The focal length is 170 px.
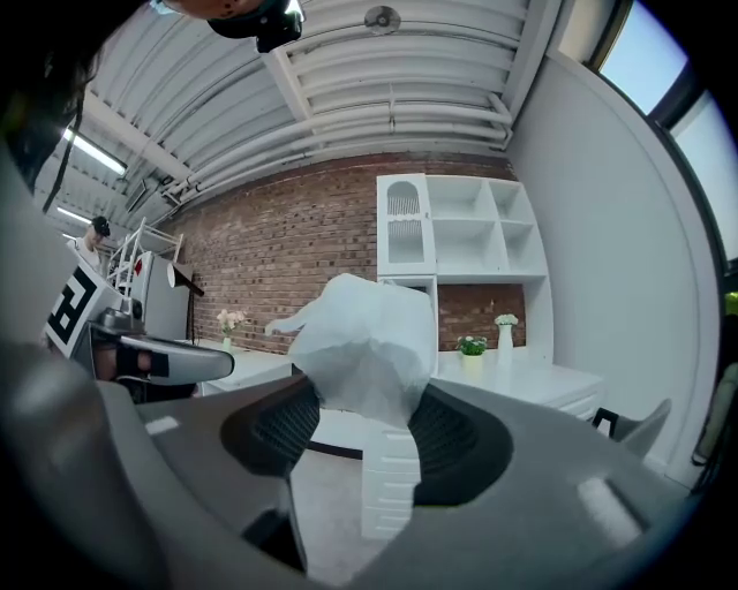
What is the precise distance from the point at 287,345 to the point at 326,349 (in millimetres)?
1322

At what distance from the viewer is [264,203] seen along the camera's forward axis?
4.789 feet

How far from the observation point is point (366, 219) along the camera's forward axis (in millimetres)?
1263

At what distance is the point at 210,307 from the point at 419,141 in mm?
2468

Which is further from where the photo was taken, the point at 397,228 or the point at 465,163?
the point at 465,163

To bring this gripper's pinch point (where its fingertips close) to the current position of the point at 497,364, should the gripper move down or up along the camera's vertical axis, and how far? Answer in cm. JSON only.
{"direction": "down", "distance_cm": 36.3}

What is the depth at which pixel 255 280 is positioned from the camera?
133.6 centimetres

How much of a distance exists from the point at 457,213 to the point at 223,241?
7.149 feet

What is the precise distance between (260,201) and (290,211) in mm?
457

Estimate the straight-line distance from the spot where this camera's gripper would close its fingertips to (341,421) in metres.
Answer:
1.221

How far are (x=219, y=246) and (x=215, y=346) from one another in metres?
1.041

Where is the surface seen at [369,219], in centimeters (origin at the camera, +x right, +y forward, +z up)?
(1.3, 125.9, 54.9)

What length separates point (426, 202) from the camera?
87.7 centimetres

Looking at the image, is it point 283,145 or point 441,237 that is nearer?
point 441,237

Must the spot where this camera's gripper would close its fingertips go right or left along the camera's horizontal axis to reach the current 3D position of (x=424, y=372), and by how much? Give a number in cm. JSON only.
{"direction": "right", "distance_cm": 3.3}

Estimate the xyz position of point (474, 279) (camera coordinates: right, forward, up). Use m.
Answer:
(0.607, 0.901, 0.072)

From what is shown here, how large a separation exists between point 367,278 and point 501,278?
2.734ft

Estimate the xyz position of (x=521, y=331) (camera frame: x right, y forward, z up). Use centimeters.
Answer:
(104.5, 94.3, -26.7)

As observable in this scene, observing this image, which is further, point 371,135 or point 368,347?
point 371,135

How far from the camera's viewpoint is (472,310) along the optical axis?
1.054 m

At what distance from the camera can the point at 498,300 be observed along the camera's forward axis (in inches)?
40.70

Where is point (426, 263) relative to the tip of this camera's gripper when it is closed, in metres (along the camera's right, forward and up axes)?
(0.294, 0.723, 0.195)

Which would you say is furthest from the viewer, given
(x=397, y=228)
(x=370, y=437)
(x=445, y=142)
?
(x=445, y=142)

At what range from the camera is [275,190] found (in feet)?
4.810

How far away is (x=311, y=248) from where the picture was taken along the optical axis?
4.246 feet

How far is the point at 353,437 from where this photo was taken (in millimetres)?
955

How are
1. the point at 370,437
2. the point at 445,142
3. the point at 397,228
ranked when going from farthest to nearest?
1. the point at 445,142
2. the point at 397,228
3. the point at 370,437
